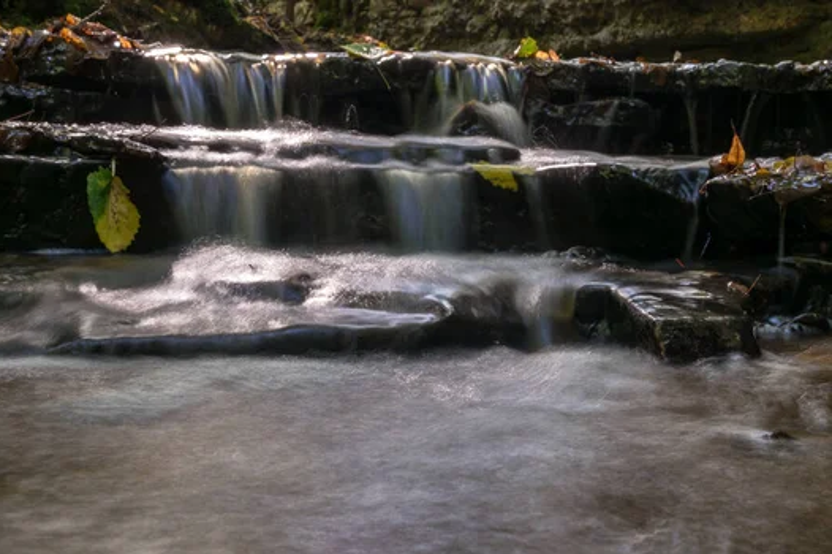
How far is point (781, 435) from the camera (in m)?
2.336
